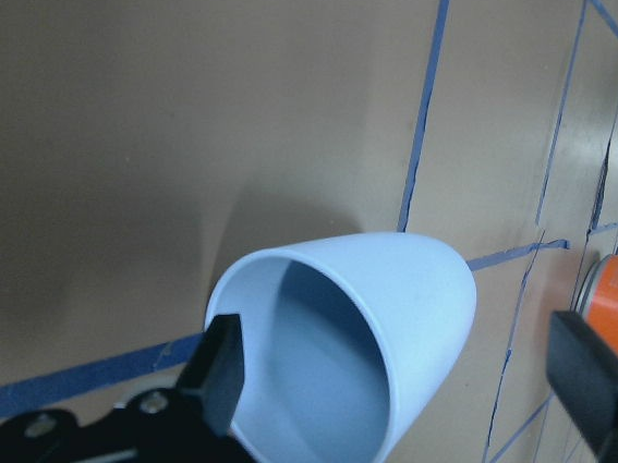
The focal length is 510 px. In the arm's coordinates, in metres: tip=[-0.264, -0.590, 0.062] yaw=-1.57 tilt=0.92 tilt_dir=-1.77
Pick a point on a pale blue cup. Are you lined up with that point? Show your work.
Pale blue cup: pixel (318, 389)
Where the gripper would land if lowered straight down: (394, 323)
Error right in the image ≈ 0.003 m
Error up in the image ≈ -0.048 m
Image right, in the arm's axes = (cos(yaw), sin(yaw)) = (cos(-1.57), sin(-1.57)) = (0.001, -1.000)
Image up, in the arm's axes = (-sin(yaw), cos(yaw)) = (1.000, 0.001)
Move = error right * image right + error up * image up = 0.003 * (0.001, -1.000) + (-0.048) * (1.000, 0.001) = (-0.048, -0.003) m
Goal = tip + move = (-0.264, -0.590) + (-0.048, -0.003) = (-0.312, -0.593) m
Distance to move = sqrt((-0.048)^2 + (-0.003)^2) = 0.048 m
Lined up (within 0.02 m)? 0.048 >= 0.02, so no
